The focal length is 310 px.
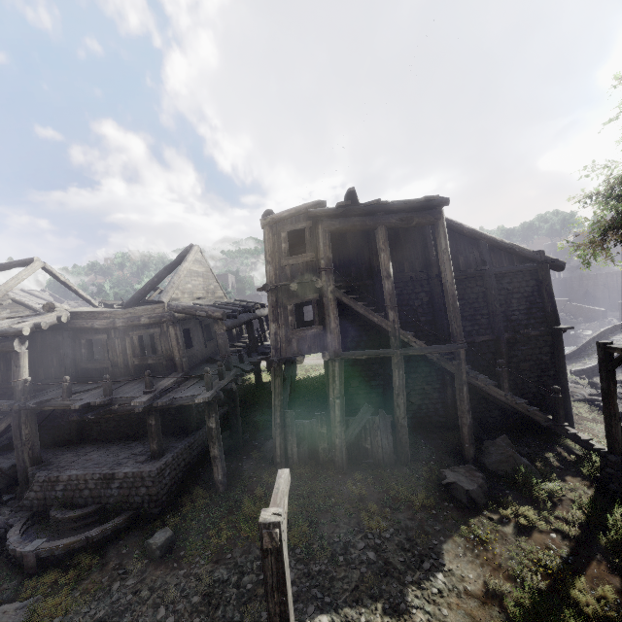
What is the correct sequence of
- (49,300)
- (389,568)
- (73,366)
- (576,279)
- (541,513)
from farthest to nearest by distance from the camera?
1. (576,279)
2. (49,300)
3. (73,366)
4. (541,513)
5. (389,568)

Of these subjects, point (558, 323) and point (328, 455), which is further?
point (558, 323)

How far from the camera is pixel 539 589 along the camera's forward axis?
7.21 metres

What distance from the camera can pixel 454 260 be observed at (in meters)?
13.9

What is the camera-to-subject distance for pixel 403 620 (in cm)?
679

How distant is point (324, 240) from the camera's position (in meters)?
11.8

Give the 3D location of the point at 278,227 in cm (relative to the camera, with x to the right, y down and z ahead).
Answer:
(-126, -321, 1202)

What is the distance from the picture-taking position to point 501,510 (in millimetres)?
9336

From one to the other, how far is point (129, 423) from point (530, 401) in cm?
1745

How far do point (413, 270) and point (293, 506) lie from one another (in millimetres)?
10344

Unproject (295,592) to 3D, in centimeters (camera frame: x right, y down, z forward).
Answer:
(-36, 681, 752)

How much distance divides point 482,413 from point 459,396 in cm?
314

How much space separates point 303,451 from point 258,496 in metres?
2.22

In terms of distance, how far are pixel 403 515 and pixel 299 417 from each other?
6.76 metres

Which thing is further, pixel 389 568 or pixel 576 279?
pixel 576 279

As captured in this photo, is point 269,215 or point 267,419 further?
point 267,419

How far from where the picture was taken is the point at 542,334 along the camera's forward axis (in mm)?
13570

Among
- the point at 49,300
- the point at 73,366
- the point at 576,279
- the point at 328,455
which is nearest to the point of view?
the point at 328,455

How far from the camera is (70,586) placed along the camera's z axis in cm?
809

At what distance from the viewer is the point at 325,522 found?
367 inches

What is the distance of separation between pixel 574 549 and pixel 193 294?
1702 centimetres

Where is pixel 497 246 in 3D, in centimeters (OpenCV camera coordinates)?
(824, -286, 1377)

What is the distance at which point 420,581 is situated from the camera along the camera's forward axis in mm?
7547
